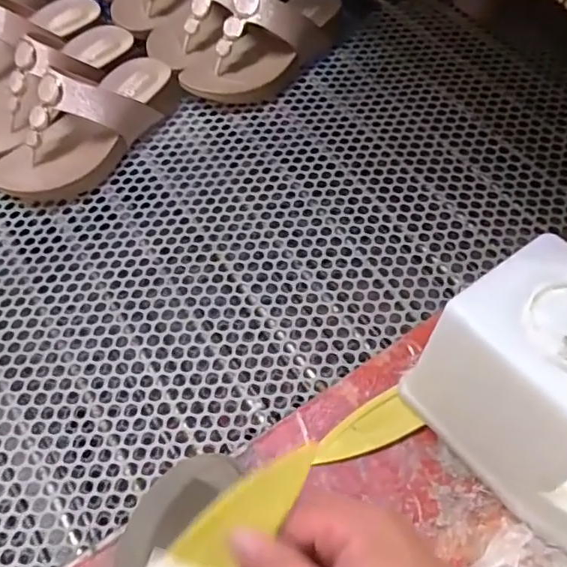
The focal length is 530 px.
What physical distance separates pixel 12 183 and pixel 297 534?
0.505 metres

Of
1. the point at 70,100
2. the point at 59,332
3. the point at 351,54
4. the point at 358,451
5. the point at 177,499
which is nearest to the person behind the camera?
the point at 177,499

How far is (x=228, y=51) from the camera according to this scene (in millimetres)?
642

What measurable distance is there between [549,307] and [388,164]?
1.079ft

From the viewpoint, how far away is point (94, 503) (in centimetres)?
41.1

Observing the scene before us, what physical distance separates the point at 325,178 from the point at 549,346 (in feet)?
1.147

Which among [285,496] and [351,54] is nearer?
[285,496]

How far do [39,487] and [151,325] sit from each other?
0.166m

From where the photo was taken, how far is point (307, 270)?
0.526 meters

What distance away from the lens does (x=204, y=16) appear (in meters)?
0.667

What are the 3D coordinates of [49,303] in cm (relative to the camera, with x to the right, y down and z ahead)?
(-22.6, 2.1, 51.5)

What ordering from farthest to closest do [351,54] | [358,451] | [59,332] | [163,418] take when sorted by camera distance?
[351,54] → [59,332] → [163,418] → [358,451]

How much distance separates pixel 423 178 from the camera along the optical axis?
588 mm

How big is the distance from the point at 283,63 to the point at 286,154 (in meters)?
0.141

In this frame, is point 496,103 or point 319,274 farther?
point 496,103

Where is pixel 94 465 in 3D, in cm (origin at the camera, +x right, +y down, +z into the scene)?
(-15.5, 15.1, 42.6)

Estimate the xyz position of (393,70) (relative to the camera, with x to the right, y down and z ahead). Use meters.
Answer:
(0.137, -0.261, 0.689)

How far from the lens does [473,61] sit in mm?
695

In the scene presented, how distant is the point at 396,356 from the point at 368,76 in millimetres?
406

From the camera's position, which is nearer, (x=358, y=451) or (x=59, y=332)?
(x=358, y=451)

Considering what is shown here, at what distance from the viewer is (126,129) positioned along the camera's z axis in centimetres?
59.9

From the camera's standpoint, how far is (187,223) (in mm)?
563

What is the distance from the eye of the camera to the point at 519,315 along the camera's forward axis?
304 mm
